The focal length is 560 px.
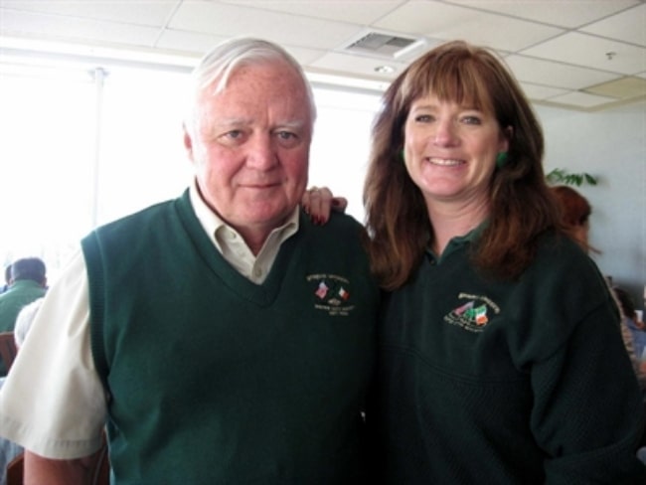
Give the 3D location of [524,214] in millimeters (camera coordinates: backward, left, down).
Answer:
(-1269, -453, -64)

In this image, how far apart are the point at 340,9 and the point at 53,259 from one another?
383cm

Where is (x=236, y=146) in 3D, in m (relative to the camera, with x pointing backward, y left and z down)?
(-1.15, 0.18, -0.20)

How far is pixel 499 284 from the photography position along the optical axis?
1186 millimetres

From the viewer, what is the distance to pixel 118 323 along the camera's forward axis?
1058 mm

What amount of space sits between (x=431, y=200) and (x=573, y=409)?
1.88 feet

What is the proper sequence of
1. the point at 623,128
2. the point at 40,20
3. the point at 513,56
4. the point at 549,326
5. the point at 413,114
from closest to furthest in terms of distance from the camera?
1. the point at 549,326
2. the point at 413,114
3. the point at 40,20
4. the point at 513,56
5. the point at 623,128

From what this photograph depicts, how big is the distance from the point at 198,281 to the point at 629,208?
22.4ft

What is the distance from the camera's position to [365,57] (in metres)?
5.18

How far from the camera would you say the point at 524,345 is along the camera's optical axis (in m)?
1.11

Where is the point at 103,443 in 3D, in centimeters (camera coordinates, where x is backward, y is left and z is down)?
(-119, 46, 43)

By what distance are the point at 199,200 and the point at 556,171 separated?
7.04 m

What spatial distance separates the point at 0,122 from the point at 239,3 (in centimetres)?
302

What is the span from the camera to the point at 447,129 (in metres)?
1.29

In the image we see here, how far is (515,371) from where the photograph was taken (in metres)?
1.13

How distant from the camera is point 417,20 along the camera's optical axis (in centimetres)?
417

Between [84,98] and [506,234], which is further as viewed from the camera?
[84,98]

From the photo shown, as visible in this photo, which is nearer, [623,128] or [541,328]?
[541,328]

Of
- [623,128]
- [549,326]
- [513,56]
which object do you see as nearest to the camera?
[549,326]

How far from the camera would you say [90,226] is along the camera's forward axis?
579 centimetres

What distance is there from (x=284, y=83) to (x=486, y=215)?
569mm

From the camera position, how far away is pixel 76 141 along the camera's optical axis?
18.9 ft
